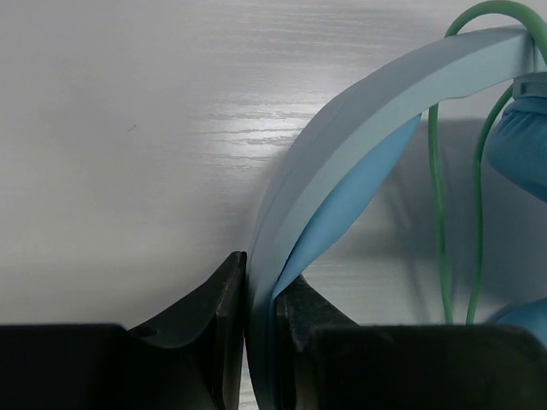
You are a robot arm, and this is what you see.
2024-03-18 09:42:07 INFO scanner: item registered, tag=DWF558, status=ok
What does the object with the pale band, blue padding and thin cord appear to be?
A pair of headphones
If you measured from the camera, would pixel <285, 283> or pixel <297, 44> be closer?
Pixel <285, 283>
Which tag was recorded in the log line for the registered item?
The recorded tag was DWF558.
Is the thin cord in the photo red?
No, it's green.
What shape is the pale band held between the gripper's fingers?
A curved arc
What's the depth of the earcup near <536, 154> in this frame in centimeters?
Approx. 12.3 cm
